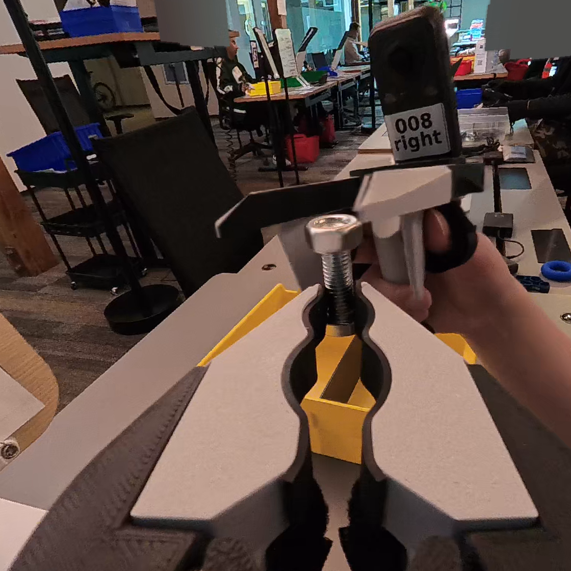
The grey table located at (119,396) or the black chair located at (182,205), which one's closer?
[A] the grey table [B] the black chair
A
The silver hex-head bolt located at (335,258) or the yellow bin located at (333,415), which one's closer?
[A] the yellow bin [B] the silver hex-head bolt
B
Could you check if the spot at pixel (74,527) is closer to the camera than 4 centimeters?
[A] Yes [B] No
B
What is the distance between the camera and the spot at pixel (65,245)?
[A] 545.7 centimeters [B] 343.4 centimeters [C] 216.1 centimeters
B
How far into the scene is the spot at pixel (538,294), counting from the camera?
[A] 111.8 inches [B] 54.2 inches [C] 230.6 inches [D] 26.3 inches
D
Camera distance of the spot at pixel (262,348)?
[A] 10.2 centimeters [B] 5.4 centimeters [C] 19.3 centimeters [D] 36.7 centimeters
A
